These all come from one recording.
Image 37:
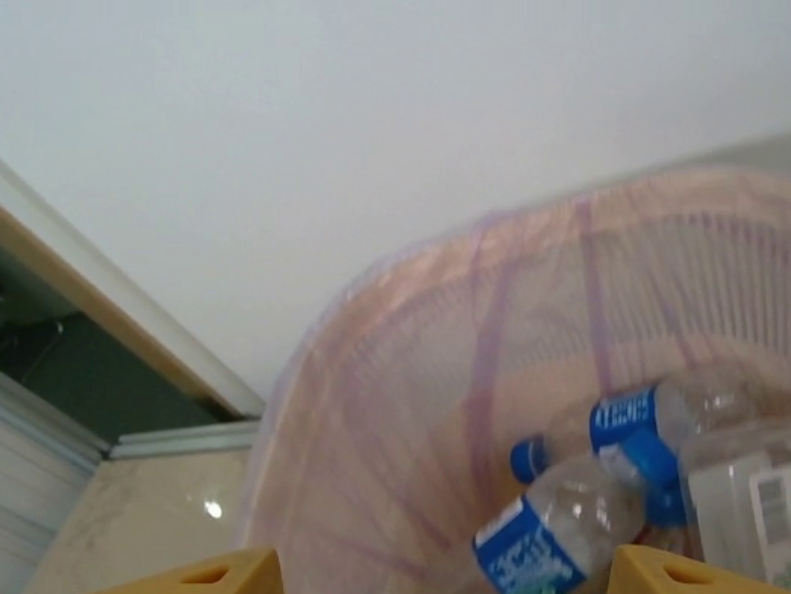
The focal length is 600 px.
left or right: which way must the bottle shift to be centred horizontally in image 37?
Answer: left
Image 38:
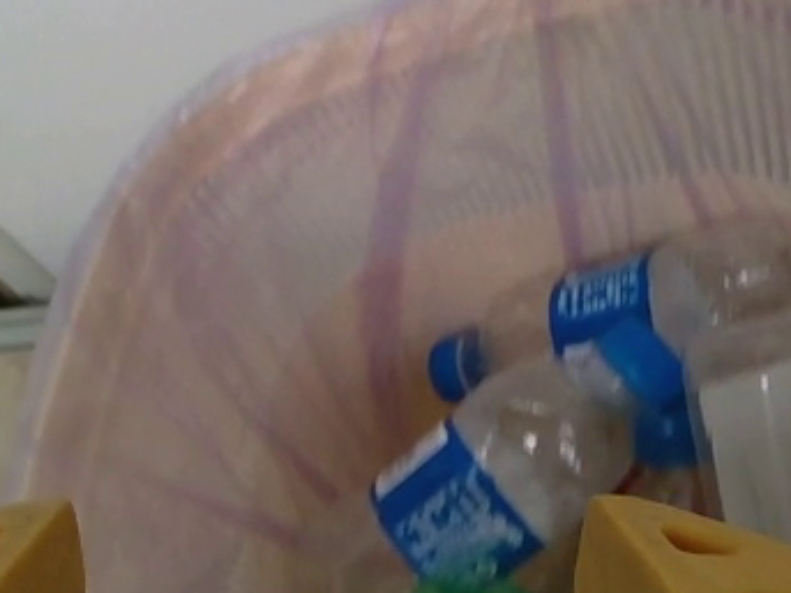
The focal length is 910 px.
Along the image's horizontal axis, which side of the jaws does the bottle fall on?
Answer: right
